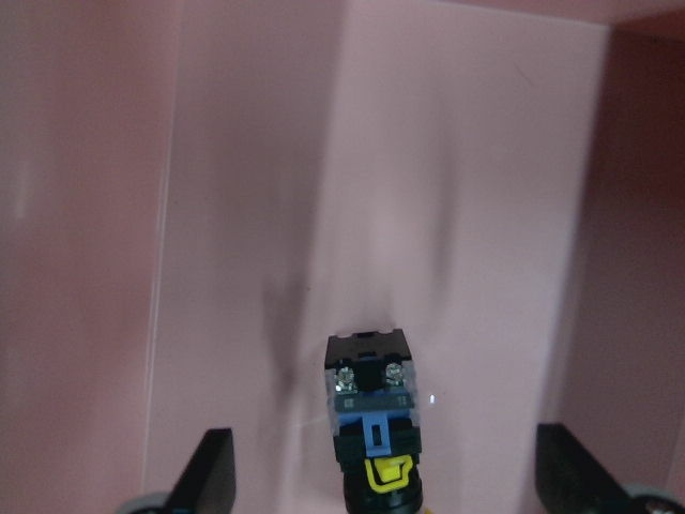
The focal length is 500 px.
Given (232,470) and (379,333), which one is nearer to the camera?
(232,470)

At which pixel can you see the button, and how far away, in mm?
[369,412], 162 mm

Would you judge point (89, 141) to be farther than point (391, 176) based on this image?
No

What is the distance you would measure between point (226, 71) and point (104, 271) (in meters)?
0.082

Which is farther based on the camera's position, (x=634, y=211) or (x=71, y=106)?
(x=634, y=211)

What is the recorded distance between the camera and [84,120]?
13.8 centimetres

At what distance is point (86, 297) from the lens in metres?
0.150

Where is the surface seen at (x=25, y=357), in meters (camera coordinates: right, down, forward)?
(-0.080, 0.025, 0.125)

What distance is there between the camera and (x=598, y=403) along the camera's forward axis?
197 millimetres

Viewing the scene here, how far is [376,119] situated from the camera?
0.603 feet

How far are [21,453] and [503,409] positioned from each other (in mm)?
163

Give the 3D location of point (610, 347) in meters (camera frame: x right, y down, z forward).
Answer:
(0.105, 0.035, 0.194)

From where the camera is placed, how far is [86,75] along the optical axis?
0.136 metres

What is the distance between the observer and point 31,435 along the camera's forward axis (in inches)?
5.18

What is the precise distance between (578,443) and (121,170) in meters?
0.157

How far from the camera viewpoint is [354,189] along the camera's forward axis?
0.187 m

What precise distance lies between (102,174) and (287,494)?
5.60 inches

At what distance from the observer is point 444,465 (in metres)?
0.202
